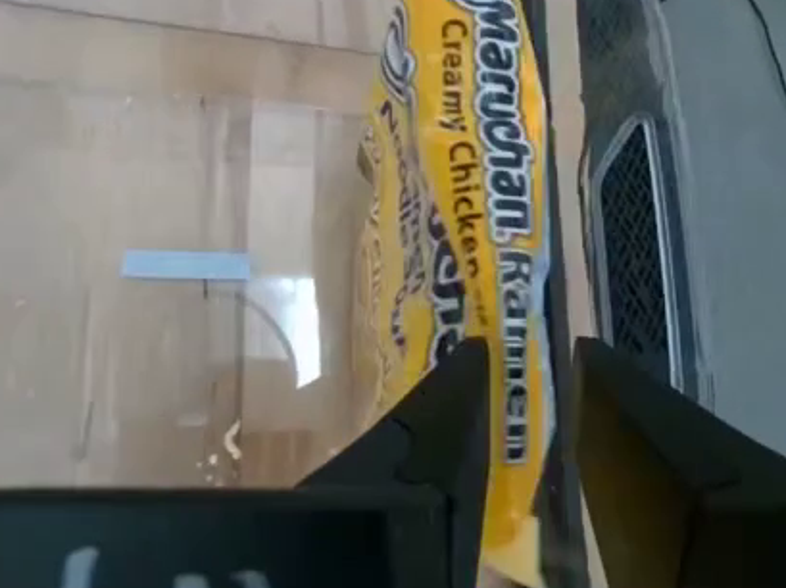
Query: sideways and vertical correction to aim the gripper at the yellow Maruchan packet at pixel <475, 162>?
Result: Left by 0.4 inches; up by 1.2 inches.
Query: The yellow Maruchan packet at pixel <475, 162>: how far in front of the fingers, along the direction the hand points?
Result: ~0.9 inches.
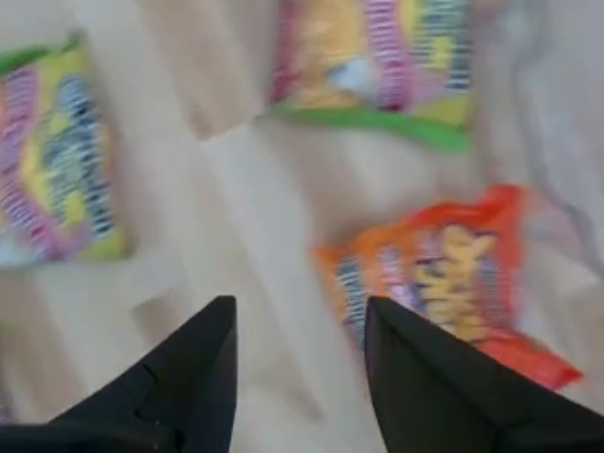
Query: The orange packet at pixel <453, 286>: how far in front of the fingers, along the direction the hand points?
Result: ~6.7 inches.
